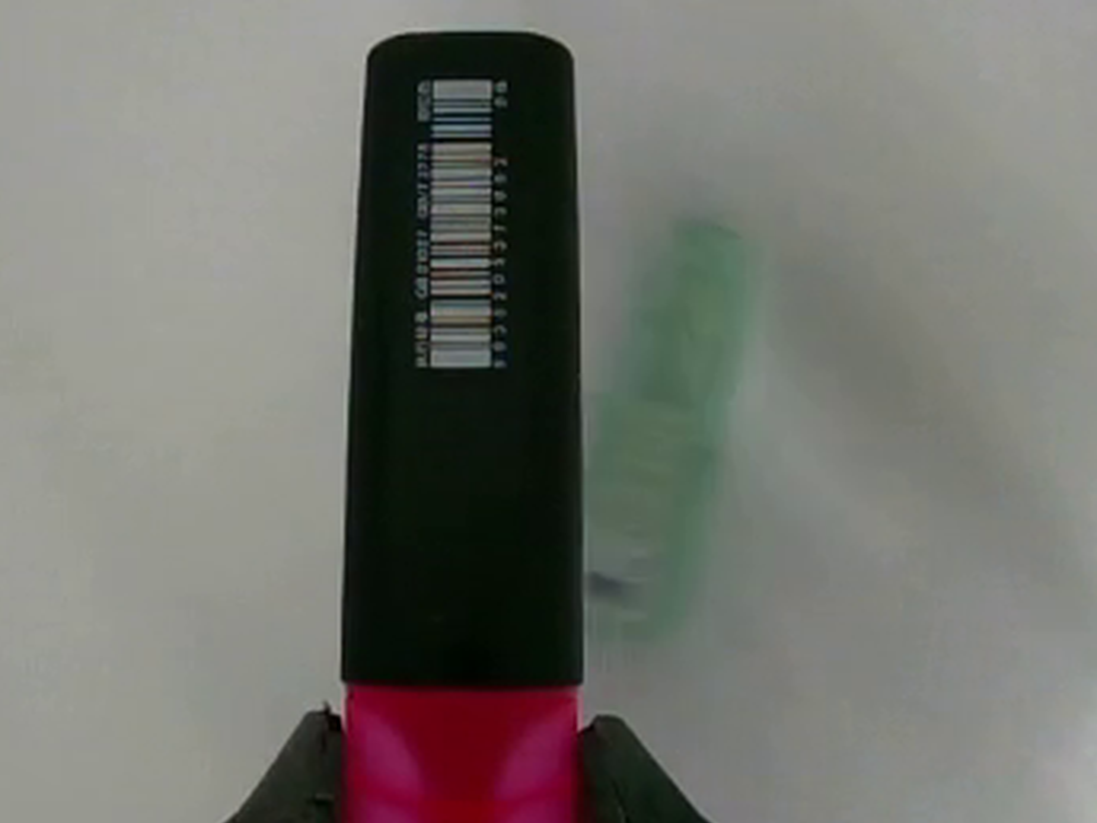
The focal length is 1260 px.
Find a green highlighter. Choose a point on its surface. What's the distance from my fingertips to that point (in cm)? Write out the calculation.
Where the fingertips would meet: at (468, 743), depth ≈ 14.9 cm
Green highlighter: at (664, 419), depth ≈ 24.7 cm
Forward = object depth − fingertip depth = 24.7 − 14.9 = 9.8 cm
Right of the fingertips ≈ 3.7 cm
Down from the fingertips ≈ -4.9 cm
Straight-line distance = √(forward² + right² + down²) = √(9.8² + 3.7² + (-4.9)²) = 11.6 cm
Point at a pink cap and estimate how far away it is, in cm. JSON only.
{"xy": [457, 783], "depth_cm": 13.4}
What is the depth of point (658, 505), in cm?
25.0
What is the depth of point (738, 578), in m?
0.248
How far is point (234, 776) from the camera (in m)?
0.291
